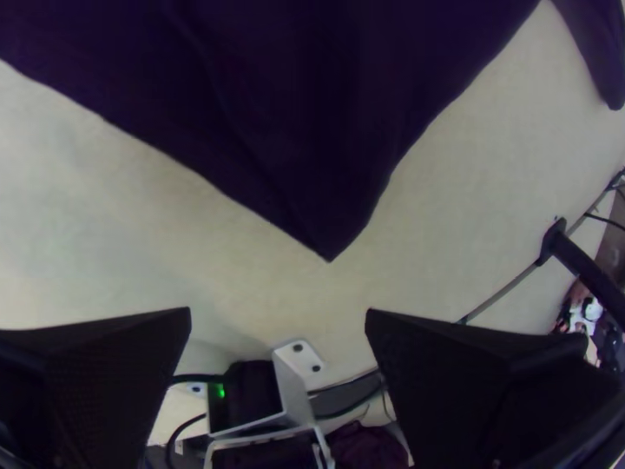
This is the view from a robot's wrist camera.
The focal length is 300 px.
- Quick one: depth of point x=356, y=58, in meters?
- 0.117 m
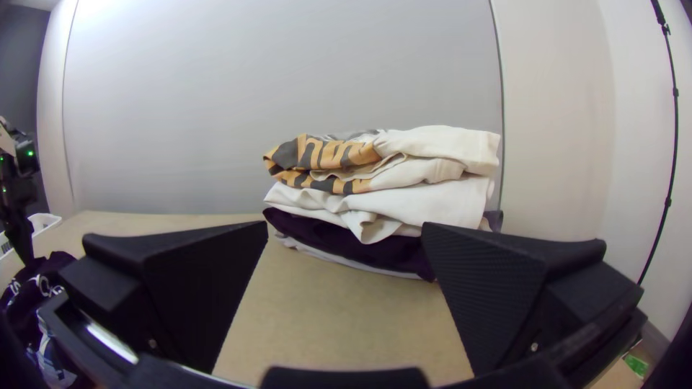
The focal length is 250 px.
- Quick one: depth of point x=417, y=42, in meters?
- 0.617 m
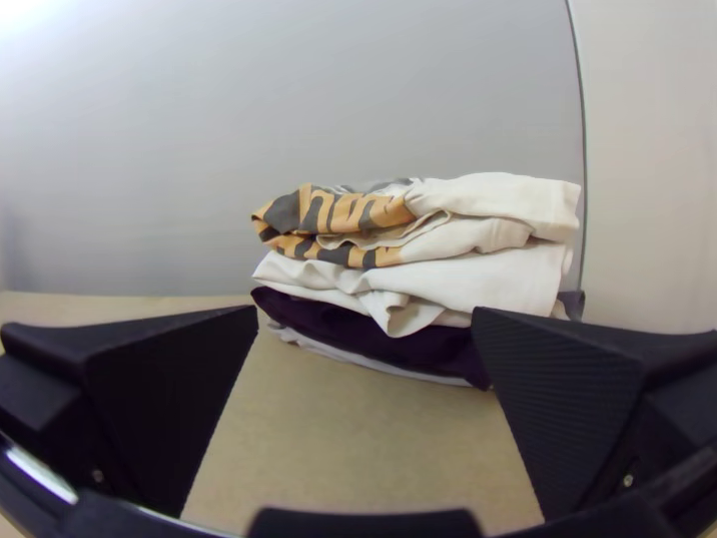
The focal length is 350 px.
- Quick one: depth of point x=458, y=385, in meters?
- 0.307 m
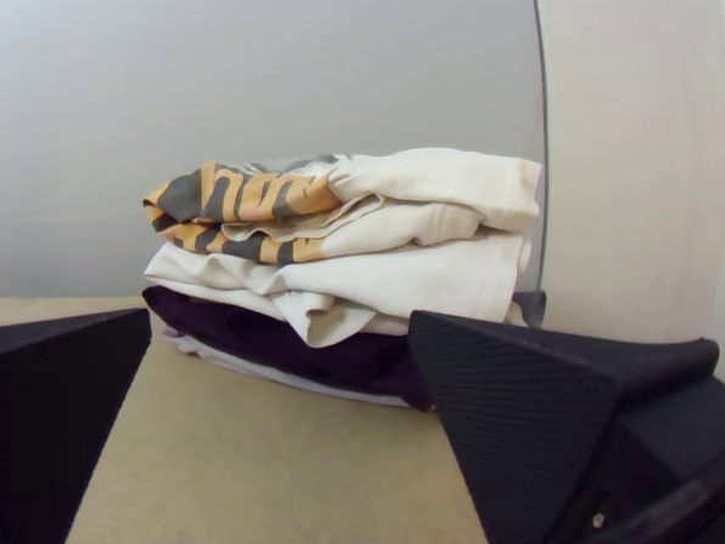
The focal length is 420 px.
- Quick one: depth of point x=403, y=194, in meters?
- 0.272 m
